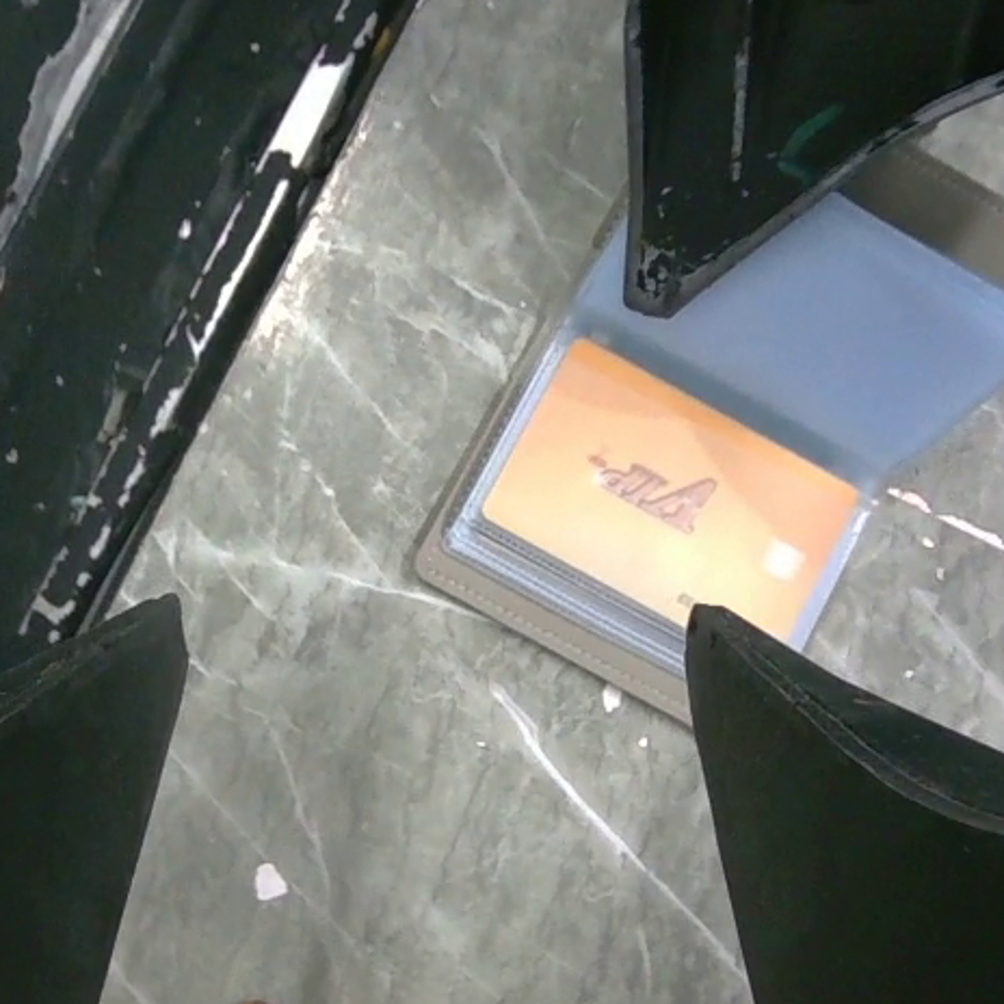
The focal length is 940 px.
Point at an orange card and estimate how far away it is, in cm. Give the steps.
Location: (699, 518)
Edge pixels: (526, 423), (816, 583)
Size in pixels = √((816 - 526)² + (583 - 423)²) = 331 px
Real size ≈ 8.8 cm
Depth = focal length · real size / size in pixels = 940 · 8.8 / 331 = 25.0 cm
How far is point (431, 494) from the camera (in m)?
0.258
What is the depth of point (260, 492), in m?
0.257
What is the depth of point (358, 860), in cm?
25.5
